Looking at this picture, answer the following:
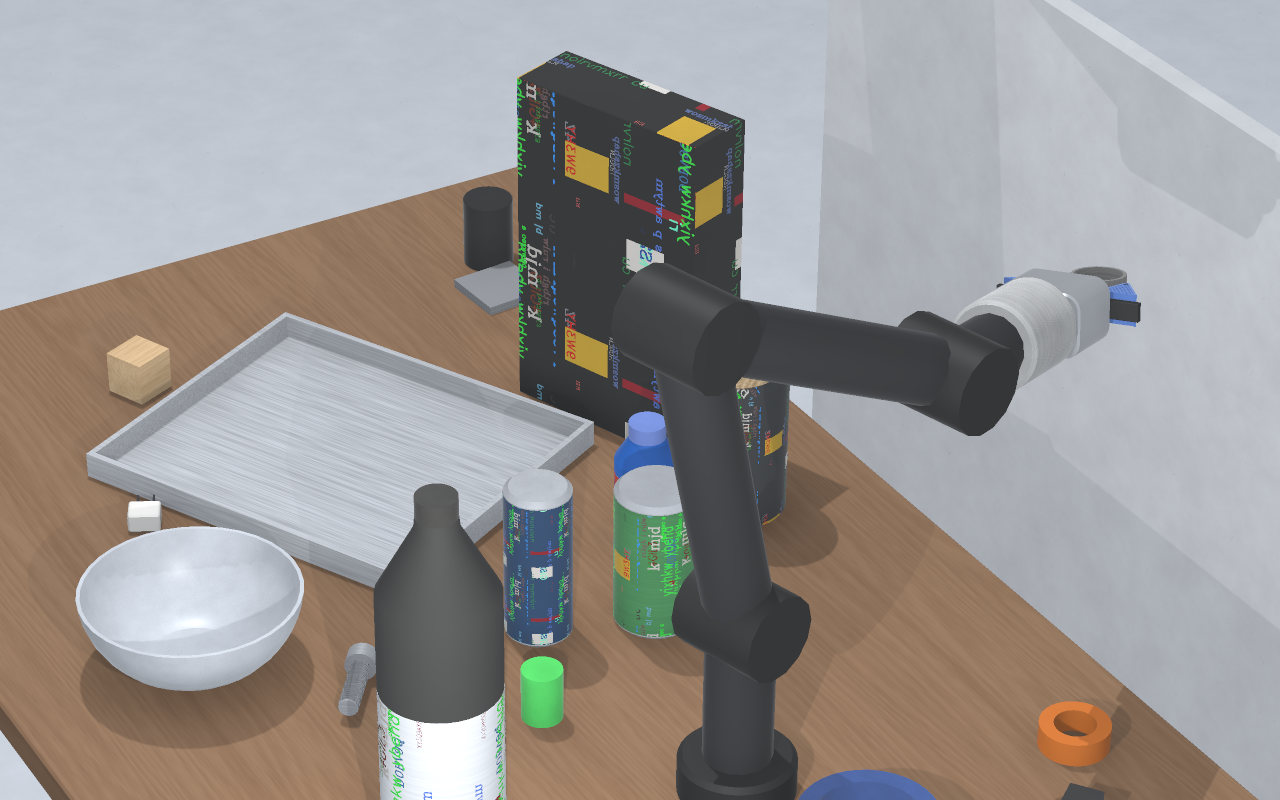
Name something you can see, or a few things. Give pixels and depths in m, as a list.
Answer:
- cylinder (542, 692): 2.767 m

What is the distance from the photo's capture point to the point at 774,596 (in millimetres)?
2609

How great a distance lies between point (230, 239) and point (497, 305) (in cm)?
155.8

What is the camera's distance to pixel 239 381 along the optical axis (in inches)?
125.32

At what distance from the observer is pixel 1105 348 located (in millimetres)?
3379

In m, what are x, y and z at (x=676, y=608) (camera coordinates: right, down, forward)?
(0.026, 0.147, 2.636)

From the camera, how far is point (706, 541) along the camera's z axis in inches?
100.66

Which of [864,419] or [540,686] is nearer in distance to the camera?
[540,686]

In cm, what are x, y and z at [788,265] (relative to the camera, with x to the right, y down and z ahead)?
(18.8, -17.0, 474.2)

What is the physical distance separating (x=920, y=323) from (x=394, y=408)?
66.8 centimetres

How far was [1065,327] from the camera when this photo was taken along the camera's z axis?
2.706 metres

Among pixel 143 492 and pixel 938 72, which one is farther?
pixel 938 72

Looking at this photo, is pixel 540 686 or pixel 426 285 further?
pixel 426 285

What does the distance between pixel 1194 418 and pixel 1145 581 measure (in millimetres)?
206

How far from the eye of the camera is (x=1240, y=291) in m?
3.176

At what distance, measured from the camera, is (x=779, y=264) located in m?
4.744

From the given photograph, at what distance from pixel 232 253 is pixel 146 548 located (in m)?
0.546

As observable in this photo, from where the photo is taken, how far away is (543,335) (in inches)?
123.20
